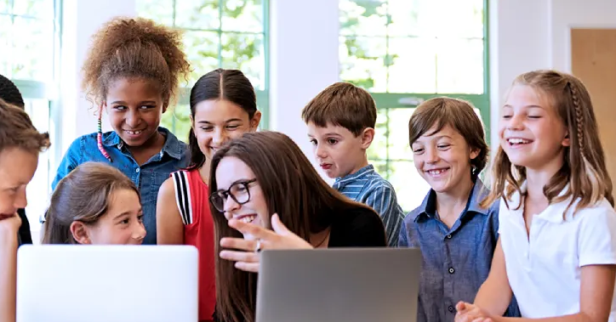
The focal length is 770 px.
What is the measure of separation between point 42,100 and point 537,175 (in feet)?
13.7

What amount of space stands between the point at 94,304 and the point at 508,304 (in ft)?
3.64

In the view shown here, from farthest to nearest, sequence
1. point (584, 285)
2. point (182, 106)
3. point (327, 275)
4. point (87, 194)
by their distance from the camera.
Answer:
point (182, 106), point (87, 194), point (584, 285), point (327, 275)

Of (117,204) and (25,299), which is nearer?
(25,299)

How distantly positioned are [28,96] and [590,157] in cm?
416

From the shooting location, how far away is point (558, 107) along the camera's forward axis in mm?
1958

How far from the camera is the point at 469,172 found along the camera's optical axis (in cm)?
240

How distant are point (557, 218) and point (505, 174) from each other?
25 centimetres

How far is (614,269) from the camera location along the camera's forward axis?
1.78 meters

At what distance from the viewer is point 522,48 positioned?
6349 mm

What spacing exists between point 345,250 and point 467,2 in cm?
545

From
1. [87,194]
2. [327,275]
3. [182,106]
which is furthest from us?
[182,106]

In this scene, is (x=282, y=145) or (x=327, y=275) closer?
(x=327, y=275)

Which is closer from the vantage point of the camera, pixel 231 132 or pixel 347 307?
pixel 347 307

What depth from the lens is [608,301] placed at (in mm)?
1757

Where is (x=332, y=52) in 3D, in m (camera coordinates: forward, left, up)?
(6.04, -0.19, 0.85)

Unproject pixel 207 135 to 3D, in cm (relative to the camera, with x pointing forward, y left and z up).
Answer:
(234, 30, 8)

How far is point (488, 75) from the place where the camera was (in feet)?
21.2

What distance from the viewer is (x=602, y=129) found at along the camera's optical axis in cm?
633

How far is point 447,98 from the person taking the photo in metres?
2.48

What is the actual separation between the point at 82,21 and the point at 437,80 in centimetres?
288

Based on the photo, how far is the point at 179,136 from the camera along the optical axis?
5.93 meters

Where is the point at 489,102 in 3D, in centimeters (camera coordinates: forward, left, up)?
(644, -151, 49)
